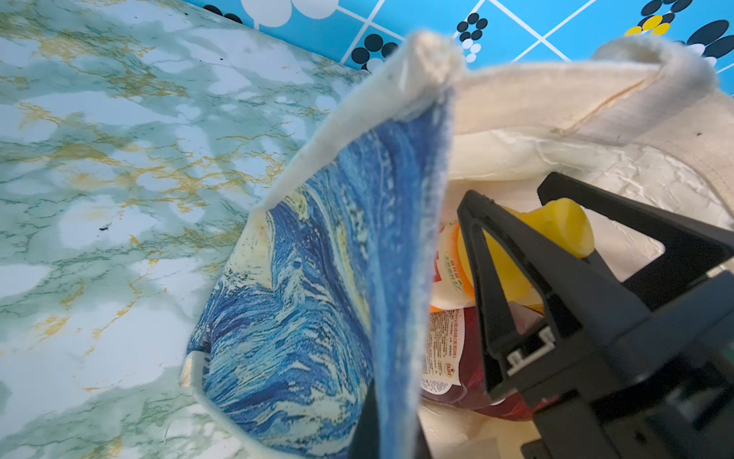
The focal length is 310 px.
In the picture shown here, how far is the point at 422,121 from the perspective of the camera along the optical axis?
0.061m

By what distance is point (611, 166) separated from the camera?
145 mm

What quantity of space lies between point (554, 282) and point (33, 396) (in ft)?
1.020

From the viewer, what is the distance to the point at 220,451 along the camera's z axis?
249mm

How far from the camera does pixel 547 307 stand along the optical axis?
0.104m

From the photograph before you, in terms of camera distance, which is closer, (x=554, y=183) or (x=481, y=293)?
(x=481, y=293)

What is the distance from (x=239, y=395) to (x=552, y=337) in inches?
8.49

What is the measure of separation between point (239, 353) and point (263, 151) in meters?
0.188

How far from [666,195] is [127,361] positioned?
14.15 inches

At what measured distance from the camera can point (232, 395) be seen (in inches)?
9.22

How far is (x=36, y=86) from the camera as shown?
0.257m

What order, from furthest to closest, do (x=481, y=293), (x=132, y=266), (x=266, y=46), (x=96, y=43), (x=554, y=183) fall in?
(x=266, y=46) > (x=96, y=43) > (x=132, y=266) > (x=554, y=183) > (x=481, y=293)

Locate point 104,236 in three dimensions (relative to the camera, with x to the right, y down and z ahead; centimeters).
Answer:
(-20.5, 0.5, 25.2)

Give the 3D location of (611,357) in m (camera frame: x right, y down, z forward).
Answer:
(0.067, 0.033, 0.083)

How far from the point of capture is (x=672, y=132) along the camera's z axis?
122mm

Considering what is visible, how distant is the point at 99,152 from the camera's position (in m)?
0.265

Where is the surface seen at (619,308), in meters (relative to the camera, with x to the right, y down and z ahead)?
(0.075, 0.022, 0.089)

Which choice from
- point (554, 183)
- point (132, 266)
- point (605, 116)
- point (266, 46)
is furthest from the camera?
point (266, 46)

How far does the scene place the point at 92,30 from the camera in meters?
0.286

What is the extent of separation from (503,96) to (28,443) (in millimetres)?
322

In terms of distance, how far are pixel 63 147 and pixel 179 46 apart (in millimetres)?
140

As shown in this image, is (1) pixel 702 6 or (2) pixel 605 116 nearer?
(2) pixel 605 116

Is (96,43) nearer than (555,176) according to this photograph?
No
